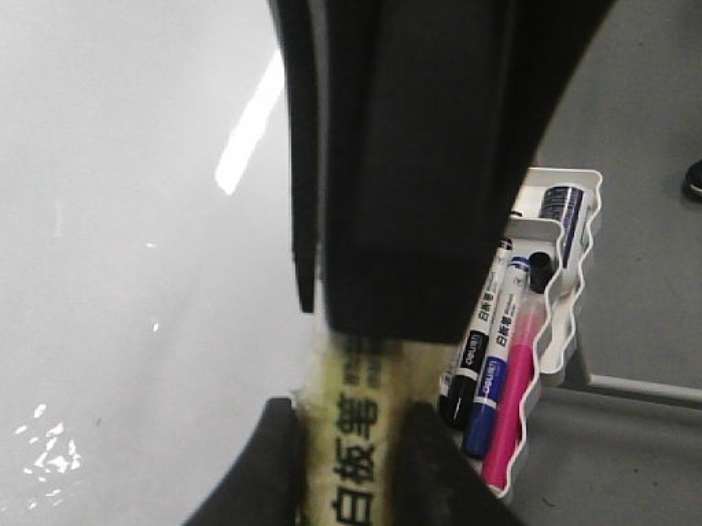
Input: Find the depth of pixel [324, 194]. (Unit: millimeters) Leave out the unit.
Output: 100
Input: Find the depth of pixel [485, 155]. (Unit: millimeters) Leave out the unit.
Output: 99
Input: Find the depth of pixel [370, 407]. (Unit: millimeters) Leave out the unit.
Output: 109
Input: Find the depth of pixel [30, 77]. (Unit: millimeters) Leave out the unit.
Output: 272
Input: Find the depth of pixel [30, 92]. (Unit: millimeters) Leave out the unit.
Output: 270
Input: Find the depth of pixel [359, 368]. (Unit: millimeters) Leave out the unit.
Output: 109
